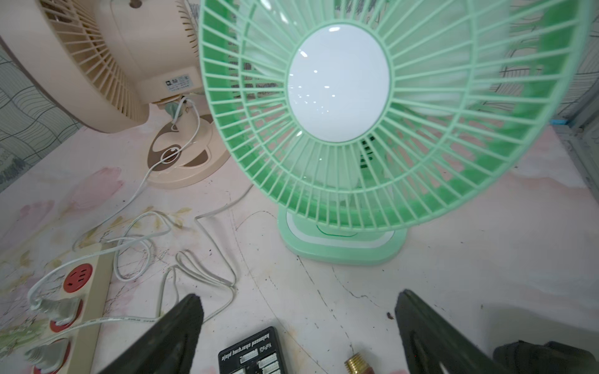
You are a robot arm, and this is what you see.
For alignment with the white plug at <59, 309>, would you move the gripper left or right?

With the gripper as reference, the white plug at <59, 309> sits to the left.

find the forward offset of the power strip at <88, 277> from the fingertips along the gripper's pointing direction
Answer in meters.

Along where the gripper points, the separation between its tips and the power strip at <88, 277> is 0.147 meters.

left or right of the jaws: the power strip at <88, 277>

To reach the power strip at <88, 277>, the hand has to go left.

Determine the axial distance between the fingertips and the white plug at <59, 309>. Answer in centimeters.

Along the tool axis, the white plug at <59, 309> sits beyond the tool tip by 9.9 centimeters.

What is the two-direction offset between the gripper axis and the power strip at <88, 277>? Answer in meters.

To line the gripper up with the power strip at <88, 277> in its own frame, it should move 0.301 meters to the left and 0.160 meters down.

